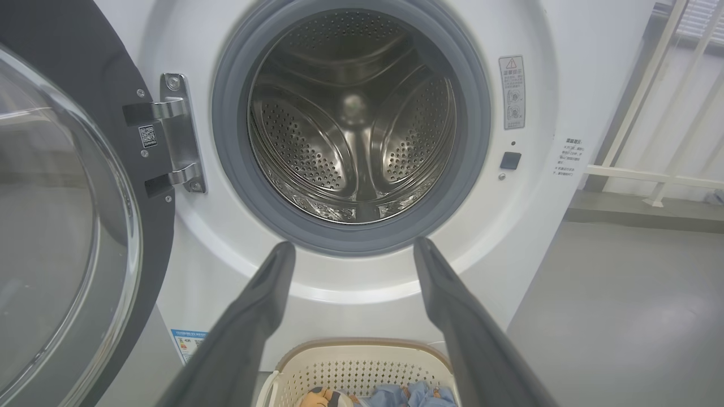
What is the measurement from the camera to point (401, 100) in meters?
0.64

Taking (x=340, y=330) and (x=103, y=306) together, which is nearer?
(x=103, y=306)

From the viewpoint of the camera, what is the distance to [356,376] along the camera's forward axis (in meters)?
0.50

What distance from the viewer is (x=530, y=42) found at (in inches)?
11.38

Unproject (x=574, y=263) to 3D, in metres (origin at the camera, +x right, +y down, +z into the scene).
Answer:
(0.789, 0.166, 1.019)

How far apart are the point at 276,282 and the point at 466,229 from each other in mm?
366

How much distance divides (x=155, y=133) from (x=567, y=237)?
4.652 feet

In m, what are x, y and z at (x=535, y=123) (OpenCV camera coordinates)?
(0.209, -0.115, 0.332)

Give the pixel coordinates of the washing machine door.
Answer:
[68, 225]

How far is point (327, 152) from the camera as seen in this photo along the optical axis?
69.1cm

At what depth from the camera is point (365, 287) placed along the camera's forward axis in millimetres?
448

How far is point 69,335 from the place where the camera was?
0.21 metres

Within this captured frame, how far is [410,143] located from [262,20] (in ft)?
1.53

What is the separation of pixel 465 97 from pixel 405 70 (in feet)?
1.11

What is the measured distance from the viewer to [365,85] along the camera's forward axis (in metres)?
0.62

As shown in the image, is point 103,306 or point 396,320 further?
point 396,320

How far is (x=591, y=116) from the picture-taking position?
1.033 ft
